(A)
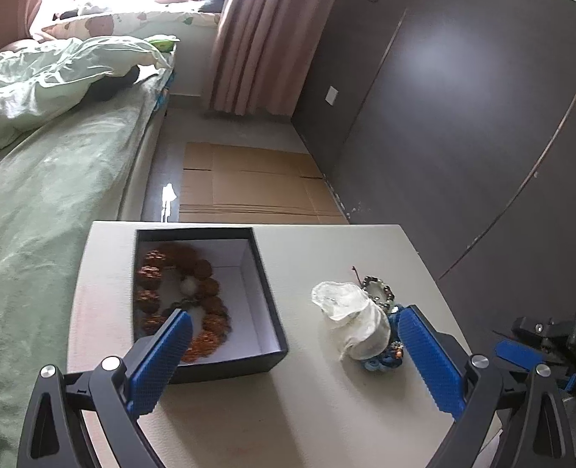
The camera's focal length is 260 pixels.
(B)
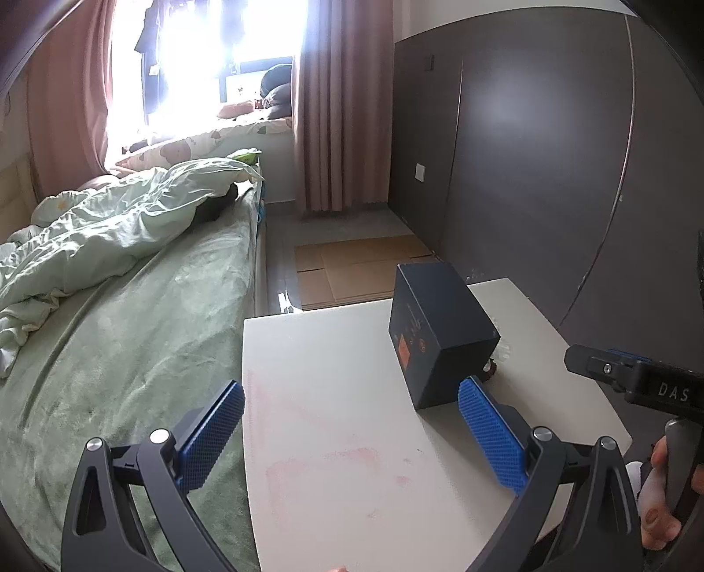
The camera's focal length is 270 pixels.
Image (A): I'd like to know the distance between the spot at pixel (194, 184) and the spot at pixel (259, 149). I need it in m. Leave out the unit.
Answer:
0.476
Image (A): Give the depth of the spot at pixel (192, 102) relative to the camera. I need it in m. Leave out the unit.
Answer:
1.438
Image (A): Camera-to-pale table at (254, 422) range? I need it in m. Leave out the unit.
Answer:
0.169
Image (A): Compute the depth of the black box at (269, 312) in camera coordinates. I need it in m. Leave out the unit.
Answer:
0.195
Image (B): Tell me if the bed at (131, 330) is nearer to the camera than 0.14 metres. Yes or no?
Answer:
no
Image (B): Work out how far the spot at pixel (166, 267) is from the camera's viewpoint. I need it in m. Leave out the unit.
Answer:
0.461
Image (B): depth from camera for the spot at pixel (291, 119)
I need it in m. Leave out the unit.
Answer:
1.326
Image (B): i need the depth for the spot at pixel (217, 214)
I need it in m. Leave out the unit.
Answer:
0.651
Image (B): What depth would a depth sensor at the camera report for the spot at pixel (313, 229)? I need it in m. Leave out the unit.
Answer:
1.563
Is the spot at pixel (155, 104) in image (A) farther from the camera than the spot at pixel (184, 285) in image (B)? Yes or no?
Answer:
yes
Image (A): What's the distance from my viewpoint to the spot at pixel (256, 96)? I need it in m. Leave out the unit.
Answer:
1.427
